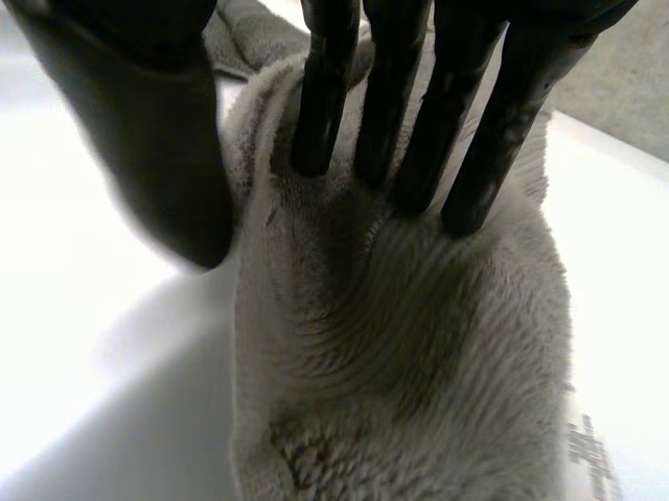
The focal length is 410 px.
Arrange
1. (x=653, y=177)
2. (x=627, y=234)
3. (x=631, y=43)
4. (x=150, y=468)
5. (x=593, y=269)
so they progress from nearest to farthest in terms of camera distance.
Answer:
(x=150, y=468) → (x=593, y=269) → (x=627, y=234) → (x=653, y=177) → (x=631, y=43)

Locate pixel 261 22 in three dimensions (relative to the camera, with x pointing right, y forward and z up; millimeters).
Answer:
(-51, 301, 165)

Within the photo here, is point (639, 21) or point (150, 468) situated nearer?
point (150, 468)

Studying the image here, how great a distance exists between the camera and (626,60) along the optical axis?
1.888 feet

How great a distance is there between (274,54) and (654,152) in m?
0.61

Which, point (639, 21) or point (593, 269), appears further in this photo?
point (639, 21)

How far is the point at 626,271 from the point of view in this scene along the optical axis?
0.25 metres

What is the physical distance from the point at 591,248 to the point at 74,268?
0.926ft

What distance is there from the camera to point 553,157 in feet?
1.32

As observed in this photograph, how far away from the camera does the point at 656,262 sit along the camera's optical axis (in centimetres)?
27.6

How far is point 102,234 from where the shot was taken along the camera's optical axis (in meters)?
0.16

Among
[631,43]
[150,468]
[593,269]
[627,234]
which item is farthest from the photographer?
[631,43]

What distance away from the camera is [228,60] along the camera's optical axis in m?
0.29

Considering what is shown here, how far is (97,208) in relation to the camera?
170 mm

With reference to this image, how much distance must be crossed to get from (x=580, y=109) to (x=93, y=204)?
0.69 meters

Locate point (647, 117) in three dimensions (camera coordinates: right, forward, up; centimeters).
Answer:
(45.8, 59.0, 18.8)

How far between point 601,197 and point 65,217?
38.4 centimetres

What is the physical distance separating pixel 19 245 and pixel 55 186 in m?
0.04

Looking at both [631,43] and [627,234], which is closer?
[627,234]

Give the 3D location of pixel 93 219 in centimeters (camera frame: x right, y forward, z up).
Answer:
(-9.5, 16.5, 1.1)

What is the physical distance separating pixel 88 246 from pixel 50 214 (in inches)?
0.97

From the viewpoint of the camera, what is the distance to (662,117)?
58.1cm

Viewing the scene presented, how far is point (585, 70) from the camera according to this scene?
604mm
